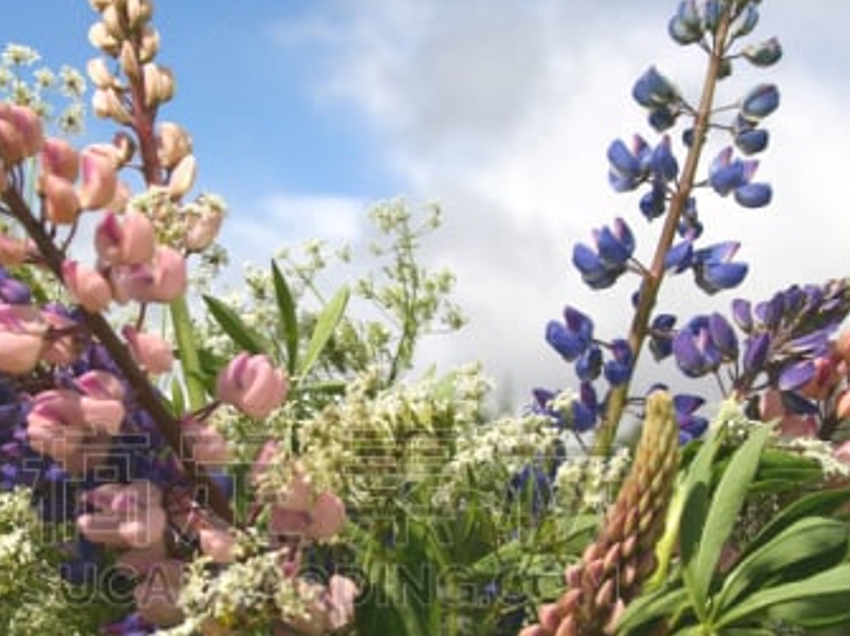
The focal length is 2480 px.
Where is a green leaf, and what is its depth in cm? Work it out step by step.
Position in the image: (726, 508)
Edge pixels: (696, 591), (762, 426)
Apparent span = sqrt((762 - 696)**2 + (591 - 426)**2) = 178 px
Physical span ~ 7.9 cm
Distance from the camera = focal length * physical span / apparent span = 2480 * 7.9 / 178 = 110.1 cm
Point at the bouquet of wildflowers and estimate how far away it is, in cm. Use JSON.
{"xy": [318, 515], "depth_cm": 110.2}
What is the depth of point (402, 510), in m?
1.139
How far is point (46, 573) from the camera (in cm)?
115.7
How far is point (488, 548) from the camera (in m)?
1.175
